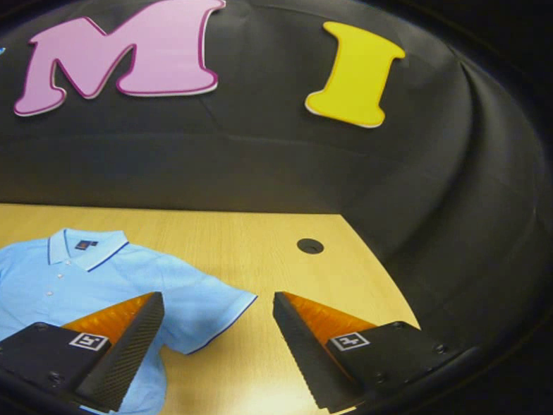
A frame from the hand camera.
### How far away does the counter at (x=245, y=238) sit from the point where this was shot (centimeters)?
42.5 cm

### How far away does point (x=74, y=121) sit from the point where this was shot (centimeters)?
21.6 cm

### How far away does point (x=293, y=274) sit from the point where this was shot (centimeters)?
35.7 cm

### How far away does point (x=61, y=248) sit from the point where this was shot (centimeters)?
23.7 cm

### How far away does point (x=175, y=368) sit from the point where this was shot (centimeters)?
15.5 cm

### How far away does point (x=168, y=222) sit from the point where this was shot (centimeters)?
41.7 cm

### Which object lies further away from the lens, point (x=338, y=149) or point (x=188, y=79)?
Point (x=338, y=149)

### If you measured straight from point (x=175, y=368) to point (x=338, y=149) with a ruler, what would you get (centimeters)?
49.9 cm

